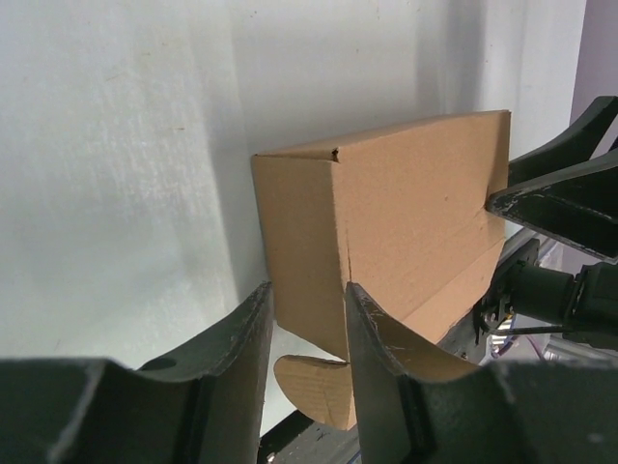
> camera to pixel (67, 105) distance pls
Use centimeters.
around 11.6 centimeters
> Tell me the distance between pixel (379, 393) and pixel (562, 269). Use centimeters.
around 77.1 centimeters
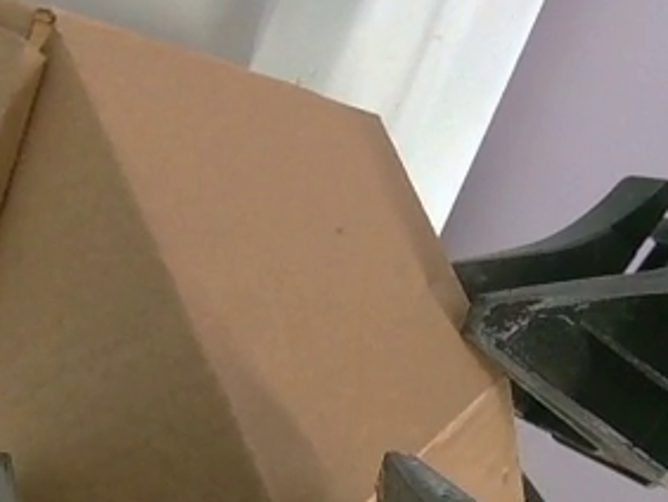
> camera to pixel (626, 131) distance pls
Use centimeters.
around 73.3 centimeters
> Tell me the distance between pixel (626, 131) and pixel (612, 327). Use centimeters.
around 49.3 centimeters
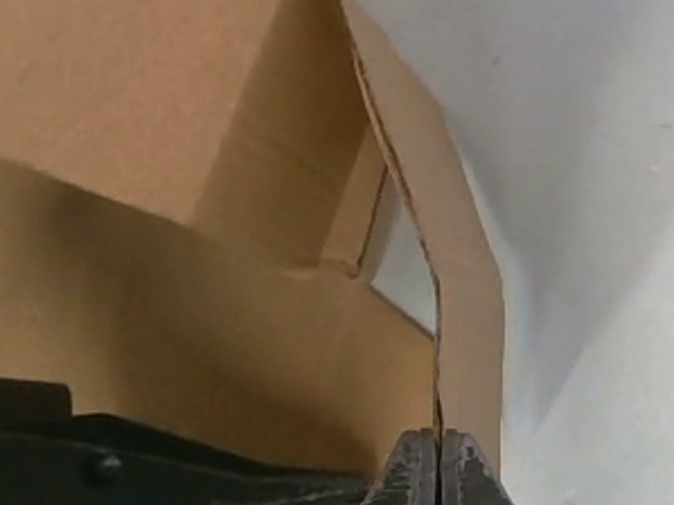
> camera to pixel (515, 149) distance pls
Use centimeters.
around 22.7 centimeters
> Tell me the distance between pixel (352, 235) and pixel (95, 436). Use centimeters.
around 8.1 centimeters
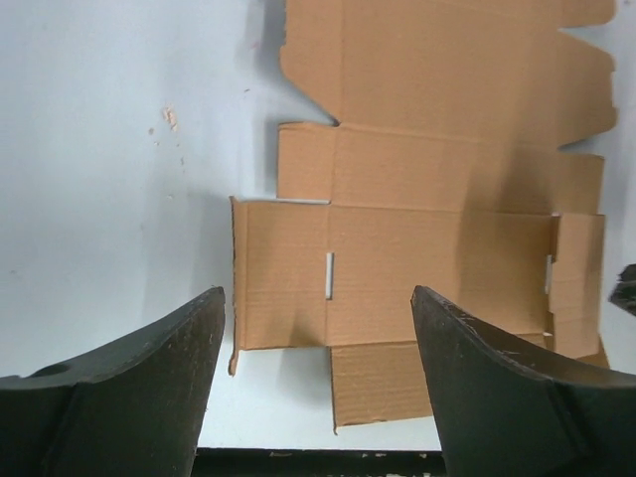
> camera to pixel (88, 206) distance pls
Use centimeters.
around 20.5 centimeters
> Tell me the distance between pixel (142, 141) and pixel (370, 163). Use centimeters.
around 13.2 centimeters
